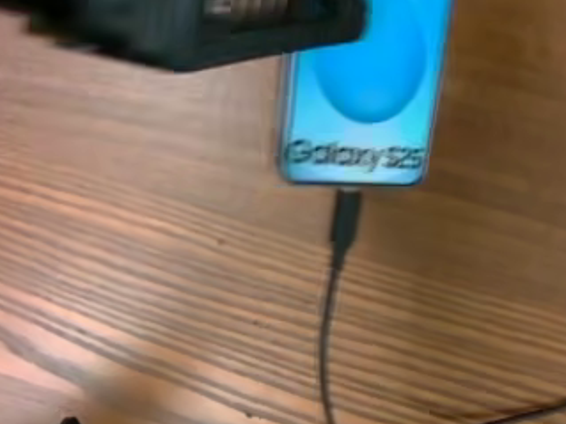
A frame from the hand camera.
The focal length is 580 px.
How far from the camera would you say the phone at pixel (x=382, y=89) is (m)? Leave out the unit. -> 0.235
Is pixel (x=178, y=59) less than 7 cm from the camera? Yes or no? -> no
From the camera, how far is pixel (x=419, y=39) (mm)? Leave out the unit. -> 228
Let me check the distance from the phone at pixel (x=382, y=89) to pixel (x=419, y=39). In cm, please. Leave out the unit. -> 2.4
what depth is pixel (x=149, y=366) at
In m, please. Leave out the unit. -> 0.384
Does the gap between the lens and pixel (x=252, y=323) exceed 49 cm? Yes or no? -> no
